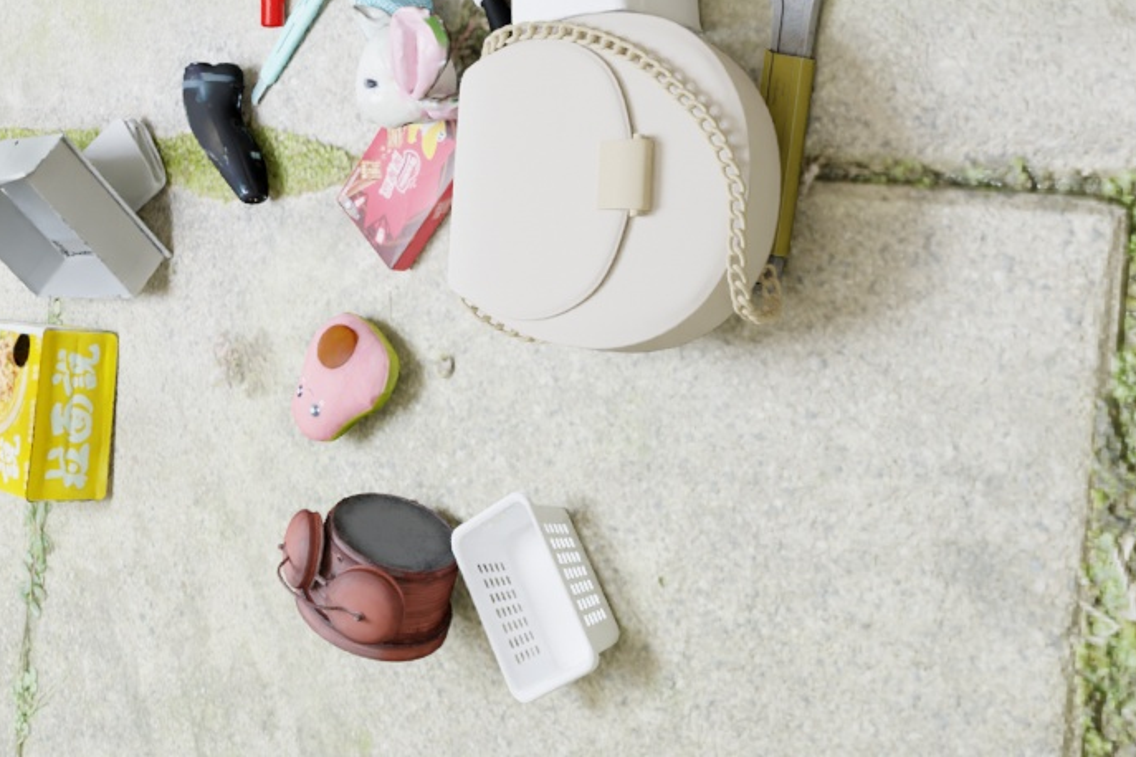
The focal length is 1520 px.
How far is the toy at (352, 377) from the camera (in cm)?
120.2
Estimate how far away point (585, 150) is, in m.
0.917
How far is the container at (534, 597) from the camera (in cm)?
106.0
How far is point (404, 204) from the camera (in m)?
1.175
